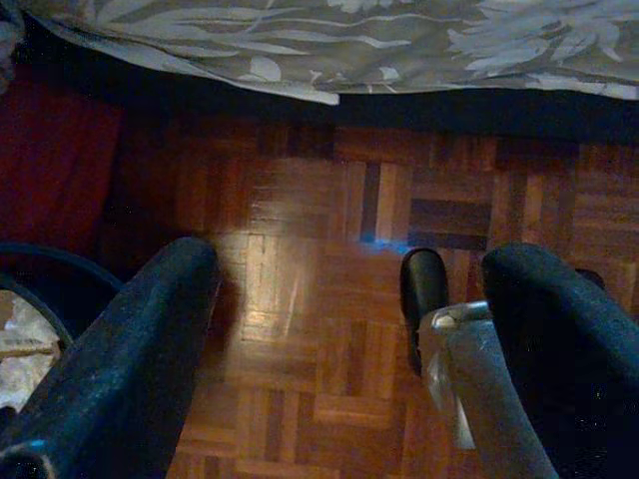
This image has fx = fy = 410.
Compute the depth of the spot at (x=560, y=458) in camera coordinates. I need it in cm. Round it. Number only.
7

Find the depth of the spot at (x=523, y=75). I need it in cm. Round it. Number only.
35

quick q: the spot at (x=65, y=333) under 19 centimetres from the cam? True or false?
false

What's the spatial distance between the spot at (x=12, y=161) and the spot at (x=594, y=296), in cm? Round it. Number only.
57

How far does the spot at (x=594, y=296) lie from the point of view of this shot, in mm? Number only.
69

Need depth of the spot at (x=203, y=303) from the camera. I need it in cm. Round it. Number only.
9

